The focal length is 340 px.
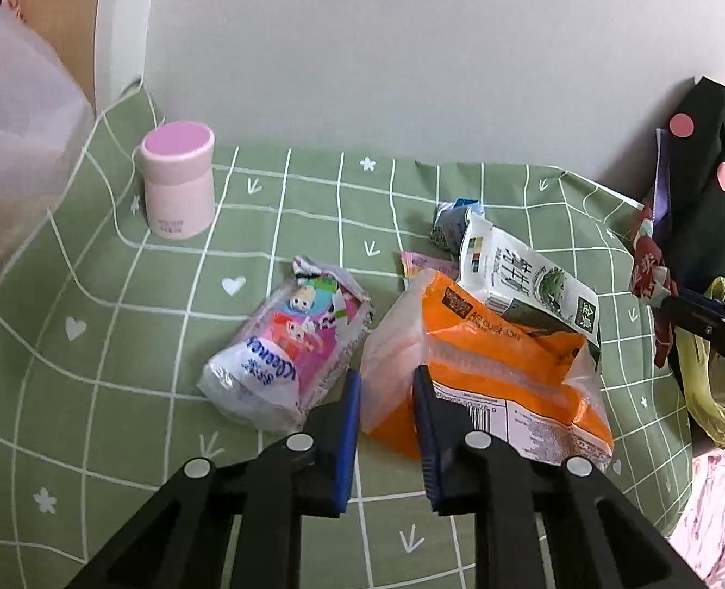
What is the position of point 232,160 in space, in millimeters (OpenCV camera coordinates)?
(-113, -115, 256)

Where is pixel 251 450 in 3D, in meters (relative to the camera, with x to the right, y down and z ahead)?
(-0.054, 0.074, 0.142)

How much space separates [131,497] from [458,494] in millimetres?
145

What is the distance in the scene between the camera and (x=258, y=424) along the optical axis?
148 millimetres

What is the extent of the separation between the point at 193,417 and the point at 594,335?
29.3 cm

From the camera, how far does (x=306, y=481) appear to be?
68mm

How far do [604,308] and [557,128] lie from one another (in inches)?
7.77

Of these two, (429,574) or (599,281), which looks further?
(599,281)

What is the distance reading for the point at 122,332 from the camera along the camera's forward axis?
0.15m

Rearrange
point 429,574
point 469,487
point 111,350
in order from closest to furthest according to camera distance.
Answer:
point 469,487 < point 429,574 < point 111,350

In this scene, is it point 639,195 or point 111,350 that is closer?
point 111,350

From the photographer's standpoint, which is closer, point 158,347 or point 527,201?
point 158,347

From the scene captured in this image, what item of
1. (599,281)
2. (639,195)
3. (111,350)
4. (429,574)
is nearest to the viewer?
(429,574)

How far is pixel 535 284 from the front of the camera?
8.74 inches

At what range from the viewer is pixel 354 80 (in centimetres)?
23.9

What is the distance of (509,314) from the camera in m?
0.21

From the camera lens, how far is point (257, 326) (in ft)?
0.53

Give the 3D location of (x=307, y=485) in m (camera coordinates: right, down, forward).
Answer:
(-0.013, 0.043, 0.066)

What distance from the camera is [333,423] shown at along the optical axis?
0.287 ft

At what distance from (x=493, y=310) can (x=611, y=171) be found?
309 millimetres

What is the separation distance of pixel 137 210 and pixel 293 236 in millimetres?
121

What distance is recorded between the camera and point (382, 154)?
11.77 inches

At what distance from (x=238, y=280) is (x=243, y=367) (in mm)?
71
